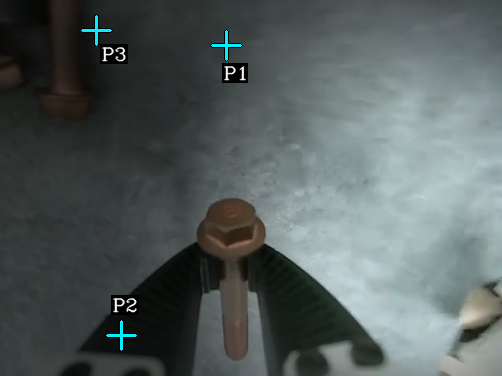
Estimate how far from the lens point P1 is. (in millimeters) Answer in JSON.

{"value_mm": 130}

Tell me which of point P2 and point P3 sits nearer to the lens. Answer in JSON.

{"value": "point P2"}

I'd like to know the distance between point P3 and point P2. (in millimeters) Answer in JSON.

{"value_mm": 100}

